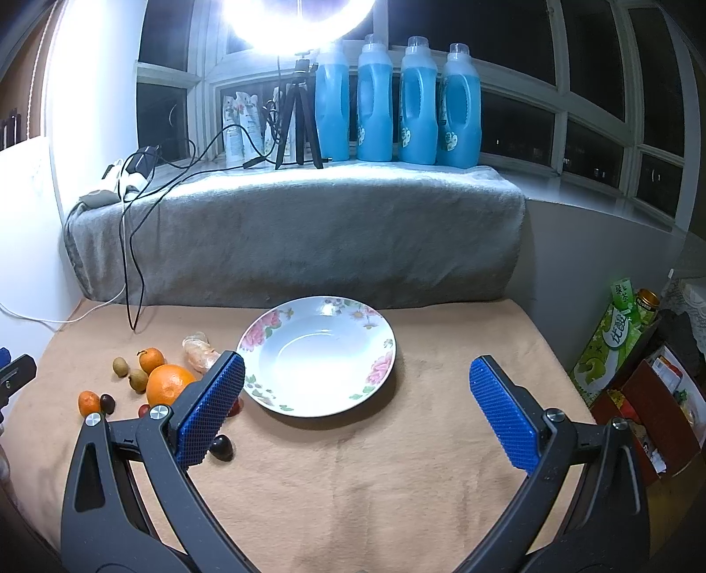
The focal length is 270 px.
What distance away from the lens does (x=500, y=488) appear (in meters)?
0.156

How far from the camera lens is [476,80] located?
416mm

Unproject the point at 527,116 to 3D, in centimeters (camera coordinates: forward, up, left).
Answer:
(87.5, 72.7, -77.2)

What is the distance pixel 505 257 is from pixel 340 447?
1.030ft

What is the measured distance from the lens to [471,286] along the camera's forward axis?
14.64 inches

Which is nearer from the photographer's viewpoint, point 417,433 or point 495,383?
point 495,383

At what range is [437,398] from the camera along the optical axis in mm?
254

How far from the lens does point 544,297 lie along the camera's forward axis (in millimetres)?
409

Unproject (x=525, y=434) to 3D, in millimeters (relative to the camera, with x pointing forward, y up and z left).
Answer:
(60, -47, -51)

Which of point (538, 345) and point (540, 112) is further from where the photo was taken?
point (540, 112)

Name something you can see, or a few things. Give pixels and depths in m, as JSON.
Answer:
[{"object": "gray blanket", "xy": [308, 233], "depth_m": 0.334}]

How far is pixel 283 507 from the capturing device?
0.155 meters

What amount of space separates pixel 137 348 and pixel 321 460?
314 mm

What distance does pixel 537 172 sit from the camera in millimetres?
977

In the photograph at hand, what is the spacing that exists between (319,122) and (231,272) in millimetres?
349

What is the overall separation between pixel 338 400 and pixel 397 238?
20.6cm

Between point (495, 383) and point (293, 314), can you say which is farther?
point (293, 314)

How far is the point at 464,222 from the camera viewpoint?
0.325 meters
